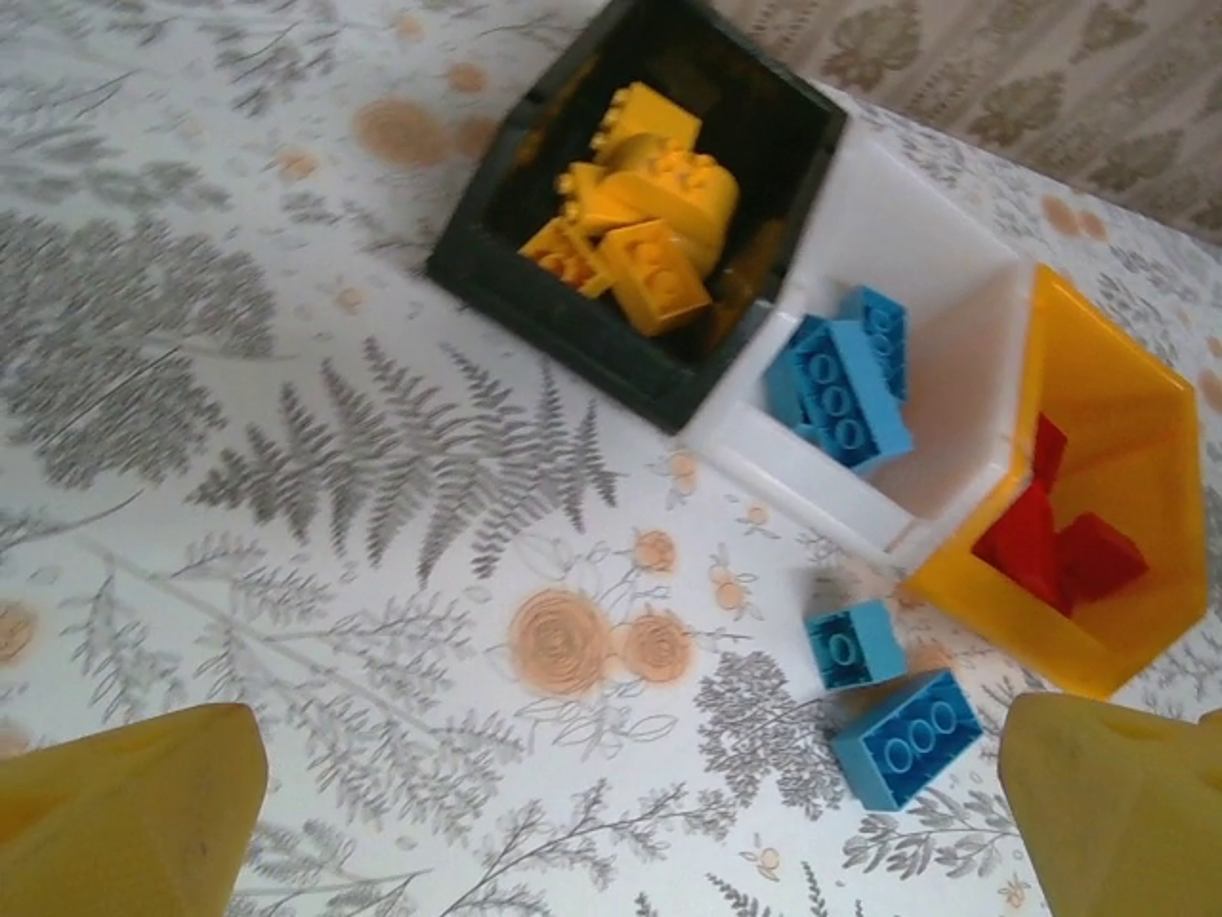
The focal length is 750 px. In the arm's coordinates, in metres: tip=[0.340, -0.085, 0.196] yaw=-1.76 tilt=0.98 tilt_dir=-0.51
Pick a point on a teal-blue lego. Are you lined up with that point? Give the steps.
Teal-blue lego: at (892, 749)
Where the gripper would land if it went straight down: (398, 789)
Error right in the image ≈ 0.196 m
Error up in the image ≈ 0.017 m
Image right, in the arm's axes = (cos(yaw), sin(yaw)) = (cos(-1.76), sin(-1.76)) = (-0.188, -0.982)
Image up, in the arm's axes = (-sin(yaw), cos(yaw)) = (0.982, -0.188)
Move = error right · image right + error up · image up = 0.196 · (-0.188, -0.982) + 0.017 · (0.982, -0.188) = (-0.020, -0.196) m
Goal = tip + move = (0.340, -0.085) + (-0.020, -0.196) = (0.320, -0.281) m
Distance to move = √((-0.020)² + (-0.196)²) = 0.197 m
Lined up (within 0.02 m)? 0.197 ≥ 0.02, so no
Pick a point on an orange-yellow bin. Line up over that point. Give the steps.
Orange-yellow bin: at (1127, 411)
Where the gripper would land if it went straight down: (398, 789)
Error right in the image ≈ 0.364 m
Error up in the image ≈ 0.193 m
Image right, in the arm's axes = (cos(yaw), sin(yaw)) = (cos(-1.76), sin(-1.76)) = (-0.188, -0.982)
Image up, in the arm's axes = (-sin(yaw), cos(yaw)) = (0.982, -0.188)
Move = error right · image right + error up · image up = 0.364 · (-0.188, -0.982) + 0.193 · (0.982, -0.188) = (0.121, -0.394) m
Goal = tip + move = (0.340, -0.085) + (0.121, -0.394) = (0.461, -0.479) m
Distance to move = √(0.121² + (-0.394)²) = 0.412 m
Lined up before moving (within 0.02 m)? 0.412 ≥ 0.02, so no
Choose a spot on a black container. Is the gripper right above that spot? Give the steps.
Black container: at (770, 128)
Where the gripper would land if it went straight down: (398, 789)
Error right in the image ≈ 0.134 m
Error up in the image ≈ 0.299 m
Image right, in the arm's axes = (cos(yaw), sin(yaw)) = (cos(-1.76), sin(-1.76)) = (-0.188, -0.982)
Image up, in the arm's axes = (-sin(yaw), cos(yaw)) = (0.982, -0.188)
Move = error right · image right + error up · image up = 0.134 · (-0.188, -0.982) + 0.299 · (0.982, -0.188) = (0.268, -0.188) m
Goal = tip + move = (0.340, -0.085) + (0.268, -0.188) = (0.608, -0.273) m
Distance to move = √(0.268² + (-0.188)²) = 0.327 m
Lined up (within 0.02 m)? 0.327 ≥ 0.02, so no
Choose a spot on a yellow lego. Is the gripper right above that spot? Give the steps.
Yellow lego: at (659, 291)
Where the gripper would land if it went straight down: (398, 789)
Error right in the image ≈ 0.086 m
Error up in the image ≈ 0.207 m
Image right, in the arm's axes = (cos(yaw), sin(yaw)) = (cos(-1.76), sin(-1.76)) = (-0.188, -0.982)
Image up, in the arm's axes = (-sin(yaw), cos(yaw)) = (0.982, -0.188)
Move = error right · image right + error up · image up = 0.086 · (-0.188, -0.982) + 0.207 · (0.982, -0.188) = (0.187, -0.123) m
Goal = tip + move = (0.340, -0.085) + (0.187, -0.123) = (0.527, -0.208) m
Distance to move = √(0.187² + (-0.123)²) = 0.224 m
Lined up (within 0.02 m)? 0.224 ≥ 0.02, so no
